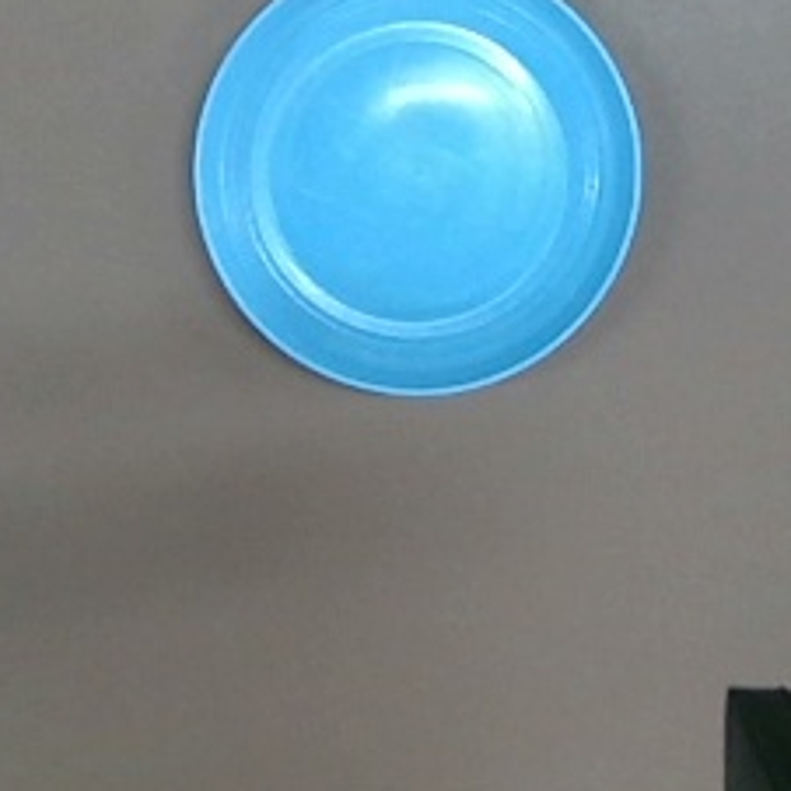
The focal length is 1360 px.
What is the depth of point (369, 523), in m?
0.63
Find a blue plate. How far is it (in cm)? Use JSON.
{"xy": [418, 138], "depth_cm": 61.3}
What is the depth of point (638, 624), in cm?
63.6
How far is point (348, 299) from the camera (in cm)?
61.7
